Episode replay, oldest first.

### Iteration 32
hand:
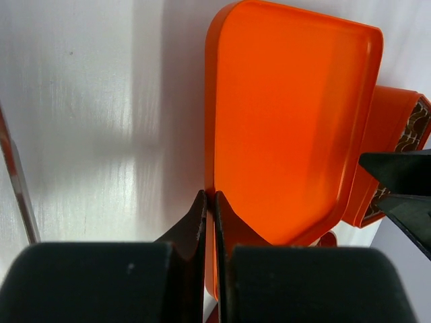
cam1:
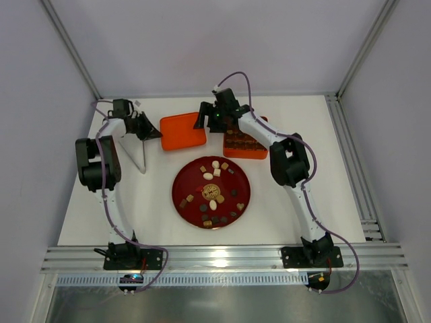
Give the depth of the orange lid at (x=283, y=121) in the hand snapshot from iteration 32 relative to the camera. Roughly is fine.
18 centimetres or so.

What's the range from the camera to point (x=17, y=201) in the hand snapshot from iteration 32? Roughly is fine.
Its depth is about 12 centimetres.


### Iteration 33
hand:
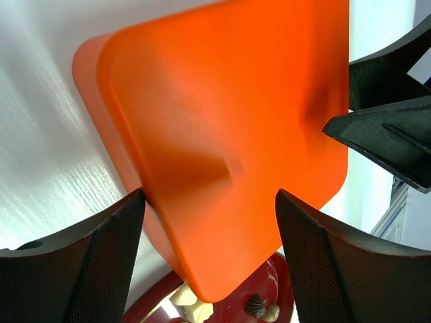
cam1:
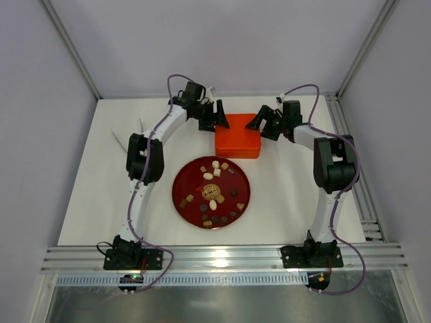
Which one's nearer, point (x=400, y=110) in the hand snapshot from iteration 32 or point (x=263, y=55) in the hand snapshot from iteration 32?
The closer one is point (x=263, y=55) in the hand snapshot from iteration 32.

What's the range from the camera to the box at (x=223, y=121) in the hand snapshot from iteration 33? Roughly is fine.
Looks like 15 centimetres.

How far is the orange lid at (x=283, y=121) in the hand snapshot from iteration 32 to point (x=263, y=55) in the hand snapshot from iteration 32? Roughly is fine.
roughly 5 centimetres

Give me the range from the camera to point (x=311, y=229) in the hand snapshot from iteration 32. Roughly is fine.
Maybe 26 centimetres.

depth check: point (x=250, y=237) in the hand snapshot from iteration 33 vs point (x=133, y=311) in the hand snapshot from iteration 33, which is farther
Point (x=133, y=311) in the hand snapshot from iteration 33 is deeper.

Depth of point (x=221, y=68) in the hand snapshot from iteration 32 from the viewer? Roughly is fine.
Approximately 13 centimetres.

